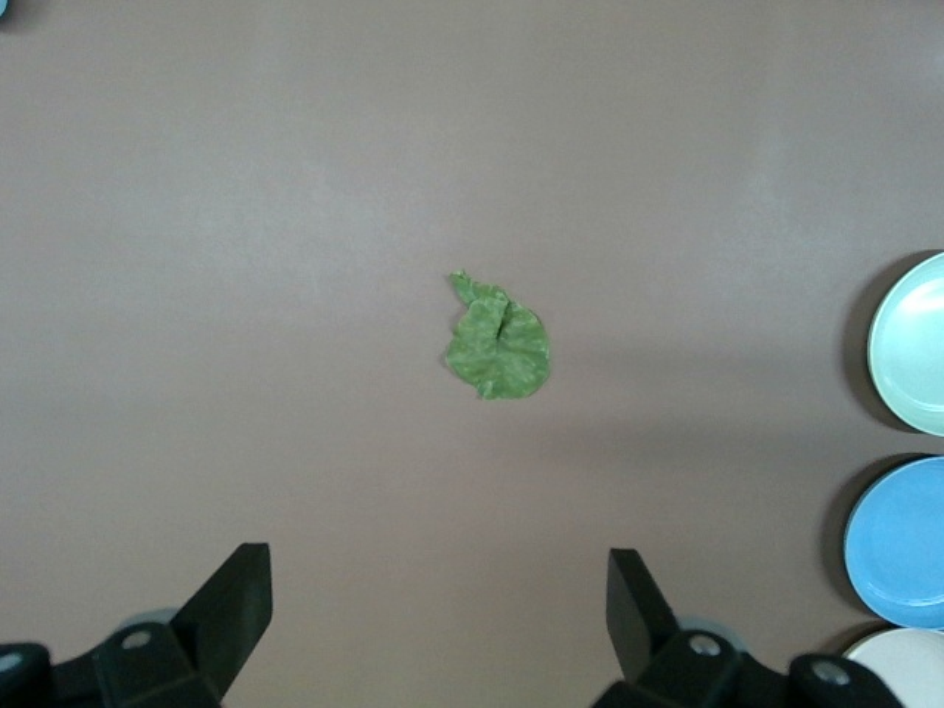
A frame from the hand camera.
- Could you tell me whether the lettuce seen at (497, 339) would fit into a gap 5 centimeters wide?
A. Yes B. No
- B
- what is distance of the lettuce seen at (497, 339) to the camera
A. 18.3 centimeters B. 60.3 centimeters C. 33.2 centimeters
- B
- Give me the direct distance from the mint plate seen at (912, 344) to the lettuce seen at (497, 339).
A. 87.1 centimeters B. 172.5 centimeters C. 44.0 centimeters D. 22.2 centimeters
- C
